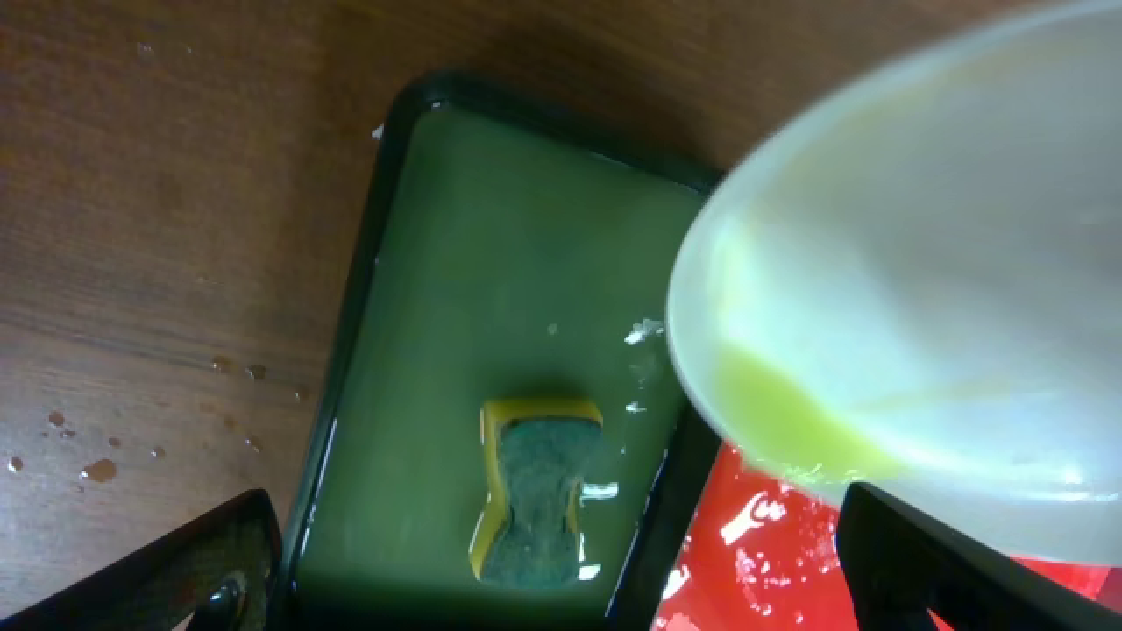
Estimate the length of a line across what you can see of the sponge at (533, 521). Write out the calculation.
Real span ≈ 9.6 cm
Edges: (528, 588), (543, 399)
Span in the image = √((543 − 528)² + (588 − 399)²) = 190 px
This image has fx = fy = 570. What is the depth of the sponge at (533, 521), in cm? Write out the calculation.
Distance = focal length × real span / span in the image = 570 × 9.6 / 190 = 28.8 cm
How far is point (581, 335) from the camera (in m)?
0.29
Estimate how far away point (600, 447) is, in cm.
30.3
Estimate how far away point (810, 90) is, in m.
0.30
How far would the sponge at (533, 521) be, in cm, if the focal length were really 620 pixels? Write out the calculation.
Distance = focal length × real span / span in the image = 620 × 9.6 / 190 = 31.3 cm
